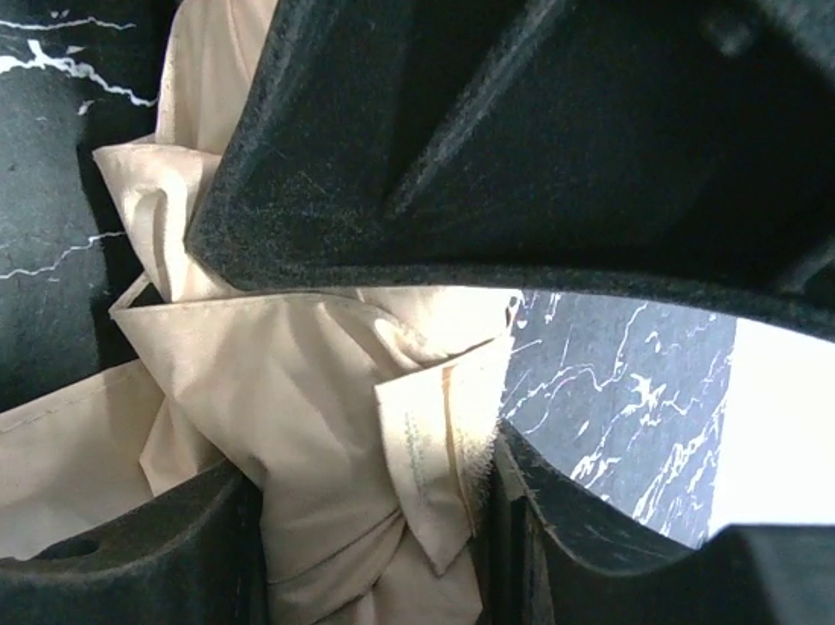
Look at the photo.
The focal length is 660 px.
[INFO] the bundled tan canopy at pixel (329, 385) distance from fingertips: 4.6 cm
